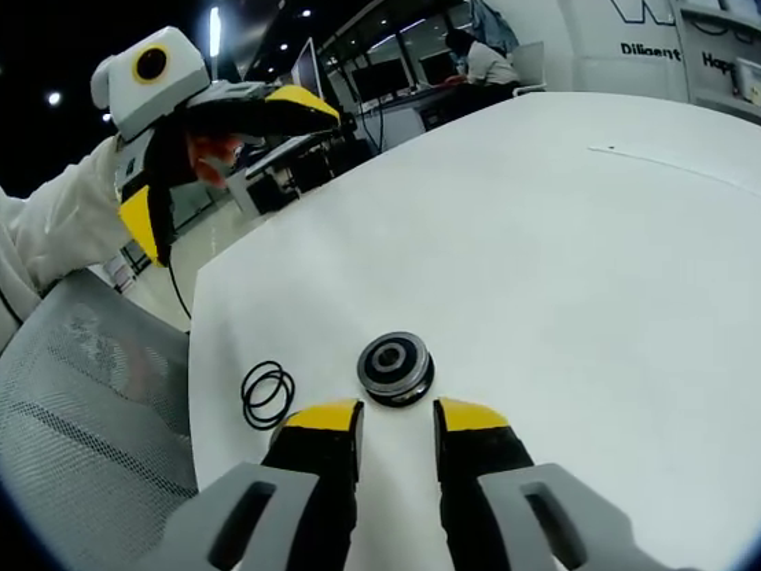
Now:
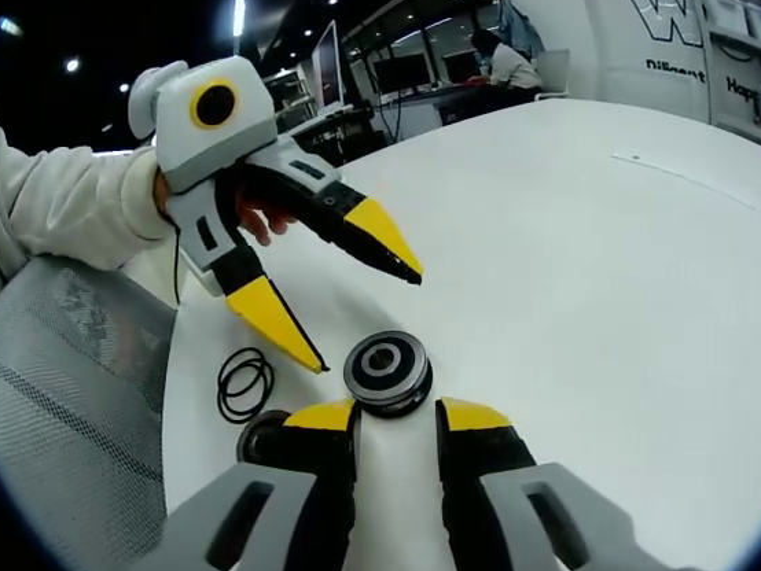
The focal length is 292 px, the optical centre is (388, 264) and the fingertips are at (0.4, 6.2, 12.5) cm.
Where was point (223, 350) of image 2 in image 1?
[243, 365]
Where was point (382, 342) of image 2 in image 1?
[389, 342]
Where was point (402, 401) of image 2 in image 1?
[409, 391]
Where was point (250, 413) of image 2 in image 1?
[275, 419]
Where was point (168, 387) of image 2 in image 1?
[191, 402]
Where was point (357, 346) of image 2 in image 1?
[368, 347]
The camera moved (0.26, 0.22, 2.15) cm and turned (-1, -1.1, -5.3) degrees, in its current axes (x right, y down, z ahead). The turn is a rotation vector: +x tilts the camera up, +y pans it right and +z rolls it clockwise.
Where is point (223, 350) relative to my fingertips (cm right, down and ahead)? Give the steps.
In image 1: (243, 365)
Lens distortion: too large to triangulate
Depth by eye ≈ 20.0 cm
Right of the camera ≈ -13.3 cm
Down from the camera ≈ 7.0 cm
From the fingertips = (right, down, depth) - fingertips = (-13.3, 7.0, 20.0) - (0.4, 6.2, 12.5) = (-13.7, 0.8, 7.5) cm
Between the fingers? no
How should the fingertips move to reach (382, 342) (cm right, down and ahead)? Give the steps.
In image 1: (389, 342)
Lens distortion: small
With the camera's turn undone = (389, 342) rotated by (1, 1.1, 5.3) degrees = (388, 337)
Parallax in x = 388 - 382 = 6 px, too small to triangulate
Depth by eye ≈ 14.0 cm
Right of the camera ≈ -0.3 cm
Down from the camera ≈ 3.9 cm
From the fingertips = (right, down, depth) - fingertips = (-0.3, 3.9, 14.0) - (0.4, 6.2, 12.5) = (-0.7, -2.3, 1.5) cm
Between the fingers? no
